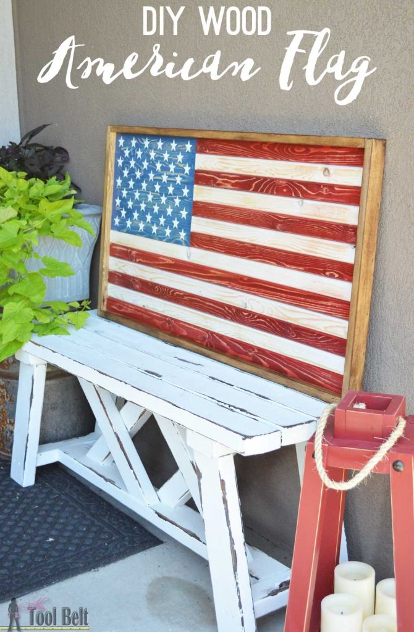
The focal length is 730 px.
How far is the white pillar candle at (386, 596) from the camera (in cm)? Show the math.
Edges: (393, 578), (393, 618)
True size ≈ 9.7 cm
Size in the image = 618 - 578 = 40 px
Depth = focal length · true size / size in the image = 730 · 9.7 / 40 = 177.0 cm
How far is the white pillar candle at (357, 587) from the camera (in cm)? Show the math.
Edges: (364, 562), (364, 618)
True size ≈ 13.6 cm
Size in the image = 618 - 562 = 56 px
Depth = focal length · true size / size in the image = 730 · 13.6 / 56 = 177.3 cm
